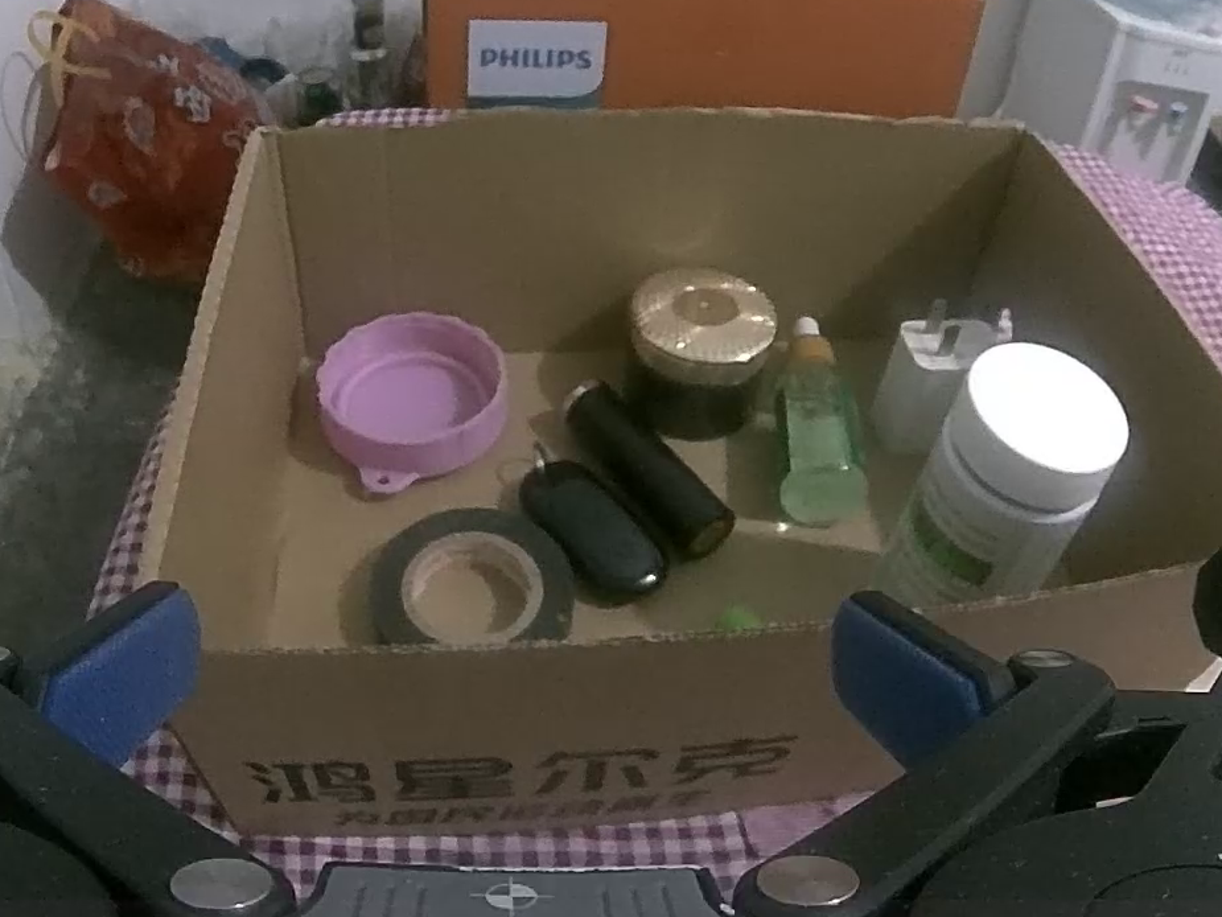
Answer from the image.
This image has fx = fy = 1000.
Operator: To tow the purple lid closer to the centre of the photo, which side of it should the rope be tied to, left or right?
Robot: Right.
Operator: Suppose a detector swapped the horizontal pixel positions of the black tape roll and the white-capped bottle at <1006, 473>, with x growing rightward. Would the x-value it gives the white-capped bottle at <1006, 473> be too large or too small?
Robot: Too small.
Operator: If the robot visits the gold-topped black jar first and then the white-capped bottle at <1006, 473>, which way does it travel between them, left or right?
Robot: Right.
Operator: False or true: from the camera, it is false that the small green bottle at <818, 440> is right of the purple lid?
Robot: False.
Operator: Sweeping your eyes left to right across the picture, which one do you see second, the small green bottle at <818, 440> or the black key fob?
Robot: The small green bottle.
